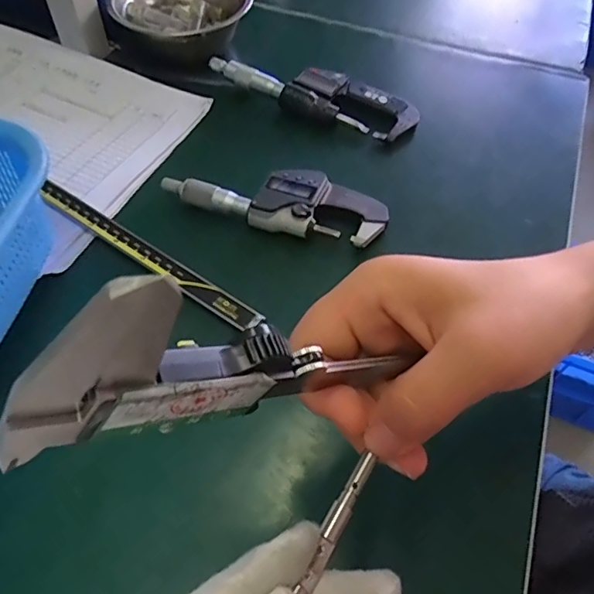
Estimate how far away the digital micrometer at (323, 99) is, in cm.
44.3
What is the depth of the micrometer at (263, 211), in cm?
37.2
